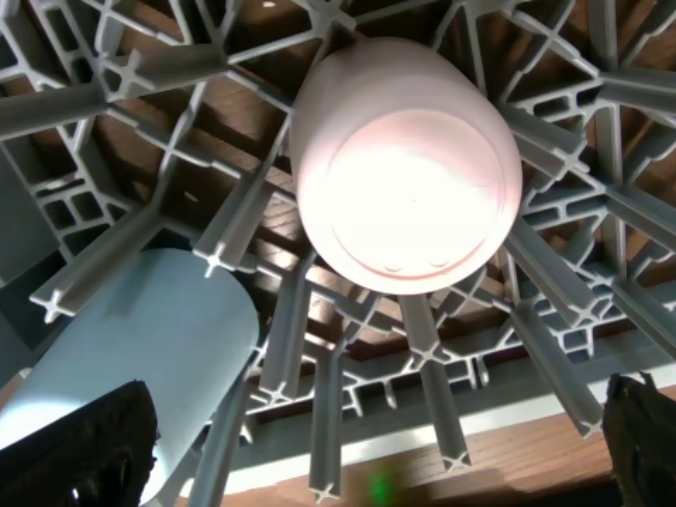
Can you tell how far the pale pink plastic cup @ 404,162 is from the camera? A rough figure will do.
11 cm
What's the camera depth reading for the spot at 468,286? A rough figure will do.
22 cm
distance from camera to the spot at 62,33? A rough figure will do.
18 cm
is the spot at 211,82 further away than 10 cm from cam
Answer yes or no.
yes
